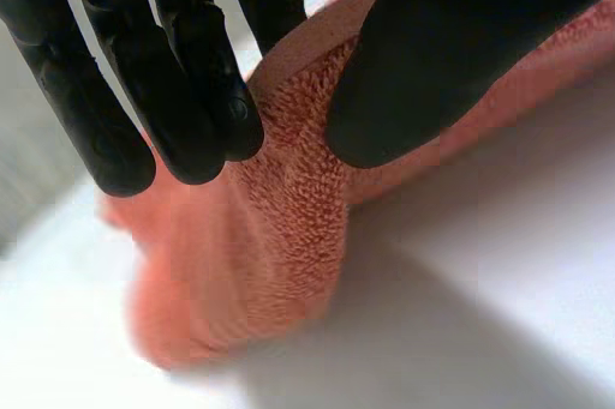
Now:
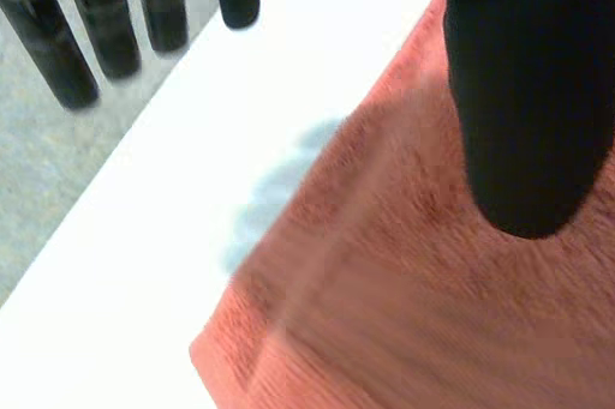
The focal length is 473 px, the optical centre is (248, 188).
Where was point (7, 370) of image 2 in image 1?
[52, 270]
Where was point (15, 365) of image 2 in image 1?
[59, 268]
